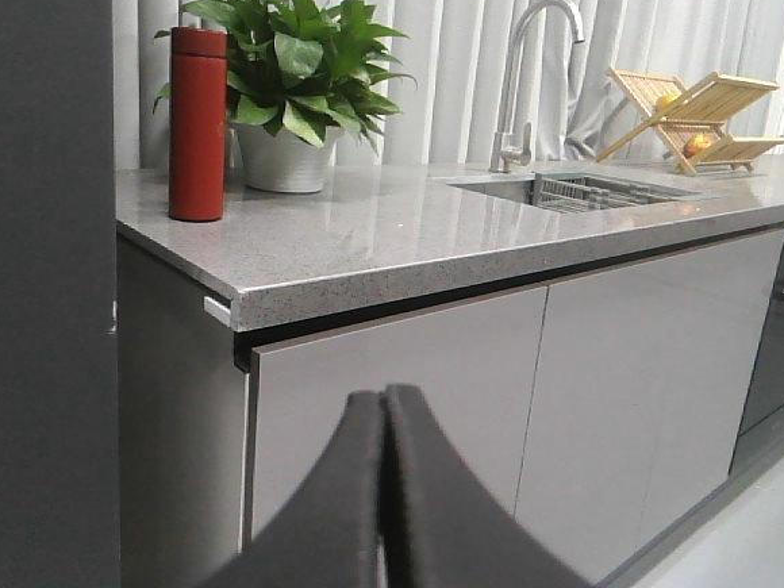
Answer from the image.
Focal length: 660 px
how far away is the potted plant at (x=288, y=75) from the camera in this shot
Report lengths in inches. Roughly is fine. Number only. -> 36
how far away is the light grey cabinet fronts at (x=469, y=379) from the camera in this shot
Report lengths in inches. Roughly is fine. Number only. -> 34
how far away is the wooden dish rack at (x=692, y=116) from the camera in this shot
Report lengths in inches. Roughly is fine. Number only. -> 78
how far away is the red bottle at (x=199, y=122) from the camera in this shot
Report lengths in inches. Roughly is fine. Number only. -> 31
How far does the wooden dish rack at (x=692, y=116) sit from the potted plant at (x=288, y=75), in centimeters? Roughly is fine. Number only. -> 149
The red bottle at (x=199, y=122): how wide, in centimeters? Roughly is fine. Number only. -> 6
